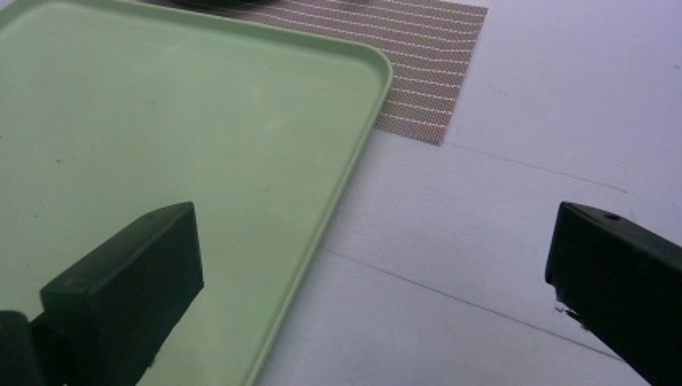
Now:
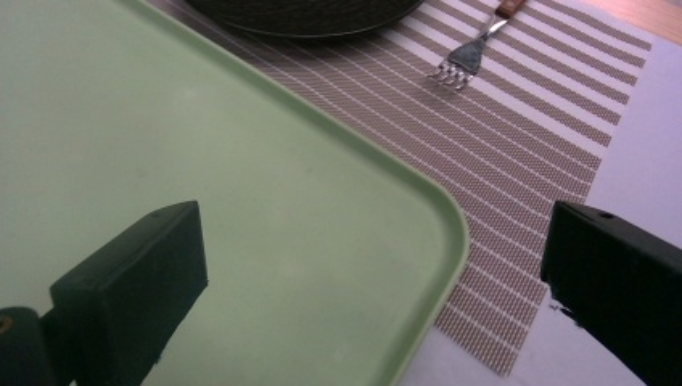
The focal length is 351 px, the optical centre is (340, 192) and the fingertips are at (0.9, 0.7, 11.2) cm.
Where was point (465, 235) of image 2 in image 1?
[389, 70]
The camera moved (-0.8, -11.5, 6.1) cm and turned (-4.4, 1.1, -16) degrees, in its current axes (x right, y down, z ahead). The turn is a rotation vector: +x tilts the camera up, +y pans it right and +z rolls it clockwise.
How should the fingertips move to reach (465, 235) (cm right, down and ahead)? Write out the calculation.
In image 1: (389, 70)
Lens distortion: small
Without the rotation = (389, 70) rotated by (4.4, -1.1, 16) degrees = (420, 58)
Shift in y = 58 - 235 = -177 px
Pixels from centre = 58 - 192 = -134 px
Depth = (focal length · move down - pixels from centre · move ahead) / shift = (351 · (-11.5) - (-134) · 6.1) / (-177) = (-4036.5 - (-817.4)) / (-177) = -3219.1 / (-177) = 18.2 cm
Right of the camera = (x - centre x) · depth / focal length = (465 - 340) · 18.2 / 351 = 6.5 cm
Down from the camera = (y - centre y) · depth / focal length = (235 - 192) · 18.2 / 351 = 2.2 cm
From the fingertips = (right, down, depth) - fingertips = (6.5, 2.2, 18.2) - (0.9, 0.7, 11.2) = (5.6, 1.5, 7.0) cm
Between the fingers? no
